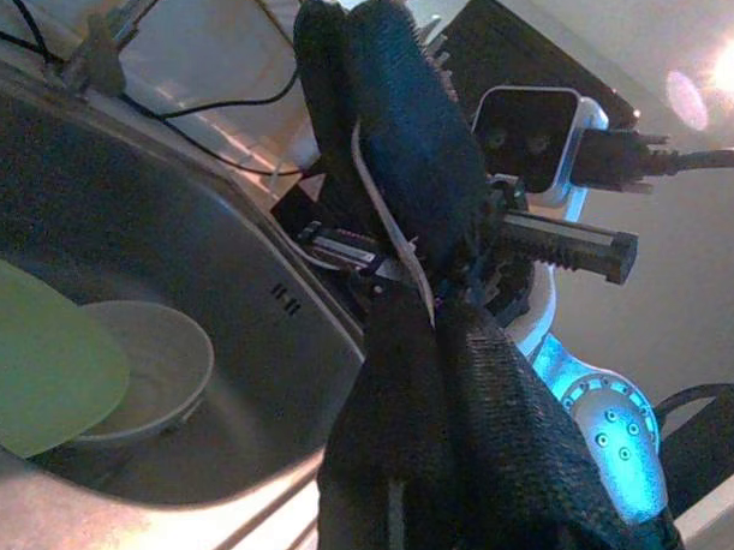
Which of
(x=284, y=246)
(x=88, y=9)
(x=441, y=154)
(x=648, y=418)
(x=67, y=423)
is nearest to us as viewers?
(x=441, y=154)

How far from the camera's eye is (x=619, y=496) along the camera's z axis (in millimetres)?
212

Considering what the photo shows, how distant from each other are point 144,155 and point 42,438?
0.314m

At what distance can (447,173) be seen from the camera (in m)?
0.112

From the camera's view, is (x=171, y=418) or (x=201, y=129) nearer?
(x=171, y=418)

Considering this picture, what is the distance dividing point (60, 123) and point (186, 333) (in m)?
0.223

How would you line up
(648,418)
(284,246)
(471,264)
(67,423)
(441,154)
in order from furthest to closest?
(284,246) > (67,423) > (648,418) > (471,264) > (441,154)

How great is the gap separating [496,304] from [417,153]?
0.077 meters

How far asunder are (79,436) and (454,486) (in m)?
0.353

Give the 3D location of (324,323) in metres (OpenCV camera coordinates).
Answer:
(-0.045, 0.052, 0.519)

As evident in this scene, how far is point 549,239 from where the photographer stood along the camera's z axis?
0.472ft

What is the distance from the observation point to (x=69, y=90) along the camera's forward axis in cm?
45.5

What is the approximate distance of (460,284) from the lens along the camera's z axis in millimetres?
137

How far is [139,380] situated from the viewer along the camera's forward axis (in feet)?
1.413

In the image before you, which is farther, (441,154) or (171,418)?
(171,418)

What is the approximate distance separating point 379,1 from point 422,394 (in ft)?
0.252

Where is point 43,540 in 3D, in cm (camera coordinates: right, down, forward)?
(-10.0, 8.3, 15.3)

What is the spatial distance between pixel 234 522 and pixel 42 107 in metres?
0.393

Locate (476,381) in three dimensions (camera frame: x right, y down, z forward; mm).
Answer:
(15, 15, 68)

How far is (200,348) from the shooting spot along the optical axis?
46.4 cm

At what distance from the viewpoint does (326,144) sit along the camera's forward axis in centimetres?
10.7

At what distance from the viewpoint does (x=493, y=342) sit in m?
0.074

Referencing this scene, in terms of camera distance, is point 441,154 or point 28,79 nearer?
point 441,154
